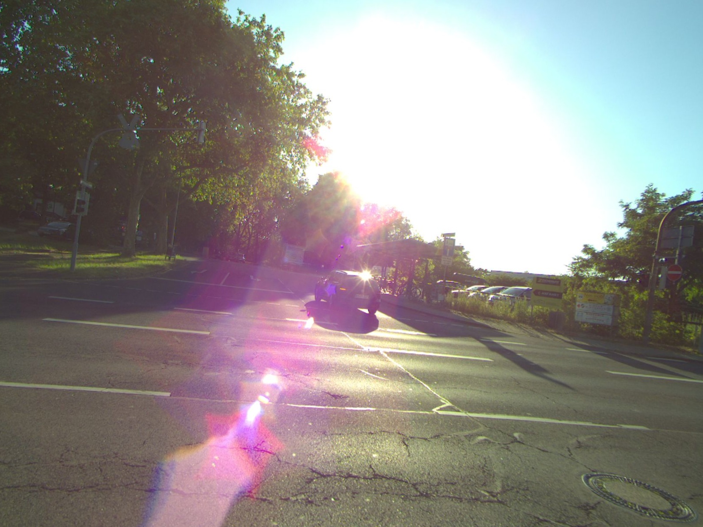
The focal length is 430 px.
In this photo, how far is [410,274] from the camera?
109ft

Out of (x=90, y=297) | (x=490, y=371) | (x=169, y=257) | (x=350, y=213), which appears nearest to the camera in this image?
(x=490, y=371)

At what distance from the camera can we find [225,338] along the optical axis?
8.01 m

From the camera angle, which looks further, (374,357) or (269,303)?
(269,303)

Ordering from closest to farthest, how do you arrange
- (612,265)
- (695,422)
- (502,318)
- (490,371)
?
(695,422)
(490,371)
(502,318)
(612,265)

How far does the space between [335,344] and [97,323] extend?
4.58 meters

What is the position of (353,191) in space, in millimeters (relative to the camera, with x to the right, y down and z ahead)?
(233, -9577, 60333)

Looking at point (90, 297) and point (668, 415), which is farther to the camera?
point (90, 297)

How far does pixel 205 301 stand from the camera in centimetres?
1405

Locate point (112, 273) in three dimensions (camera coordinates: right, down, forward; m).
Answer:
(-10.09, 0.41, 17.75)

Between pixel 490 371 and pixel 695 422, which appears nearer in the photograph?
pixel 695 422

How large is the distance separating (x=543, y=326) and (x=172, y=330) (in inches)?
666

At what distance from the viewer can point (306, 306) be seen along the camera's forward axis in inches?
636

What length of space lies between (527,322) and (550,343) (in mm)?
5653

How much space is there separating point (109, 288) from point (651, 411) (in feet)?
48.3

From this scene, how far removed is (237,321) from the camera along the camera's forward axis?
10.4 m

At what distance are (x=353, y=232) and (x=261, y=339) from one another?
49.7 meters

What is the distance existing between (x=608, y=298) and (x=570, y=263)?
82.1ft

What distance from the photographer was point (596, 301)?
1925 cm

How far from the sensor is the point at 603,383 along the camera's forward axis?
8.79 metres

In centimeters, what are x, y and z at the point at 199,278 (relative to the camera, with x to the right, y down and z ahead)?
(-828, 78, 2306)

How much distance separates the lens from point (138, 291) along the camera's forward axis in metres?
14.4

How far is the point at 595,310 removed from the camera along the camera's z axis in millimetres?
19241
